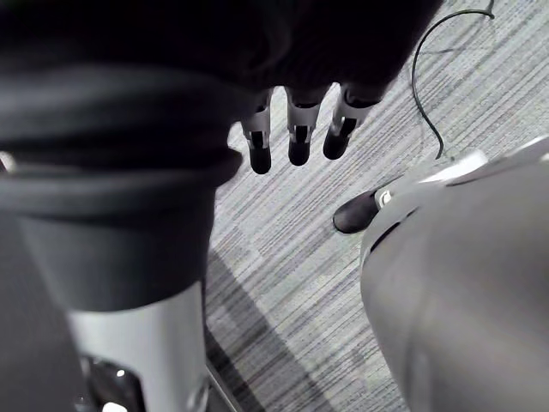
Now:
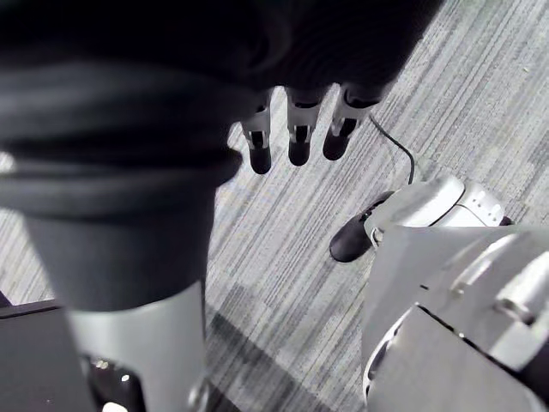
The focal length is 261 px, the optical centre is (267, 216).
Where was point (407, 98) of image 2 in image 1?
[458, 81]
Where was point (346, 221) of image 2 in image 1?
[357, 195]
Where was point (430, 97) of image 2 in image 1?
[481, 86]
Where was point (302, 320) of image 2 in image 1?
[289, 275]
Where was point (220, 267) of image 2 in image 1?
[224, 209]
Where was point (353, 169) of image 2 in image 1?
[380, 144]
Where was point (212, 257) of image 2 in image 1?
[218, 198]
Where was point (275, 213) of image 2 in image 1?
[290, 170]
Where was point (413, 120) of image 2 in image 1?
[456, 107]
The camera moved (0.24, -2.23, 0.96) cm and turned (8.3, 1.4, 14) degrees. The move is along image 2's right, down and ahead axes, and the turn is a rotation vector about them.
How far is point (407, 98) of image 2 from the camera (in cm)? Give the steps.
In image 1: (458, 81)
Lens distortion: small
Corrected for the turn = (458, 81) rotated by (-8.3, -1.4, -14) degrees = (405, 90)
Shift in y = 90 - 98 = -8 px, too small to triangulate
Estimated depth ≈ 58.4 cm
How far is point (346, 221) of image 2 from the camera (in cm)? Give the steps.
In image 1: (357, 195)
Lens distortion: small
Corrected for the turn = (357, 195) rotated by (-8.3, -1.4, -14) degrees = (346, 212)
Shift in y = 212 - 221 = -9 px, too small to triangulate
Estimated depth ≈ 60.4 cm
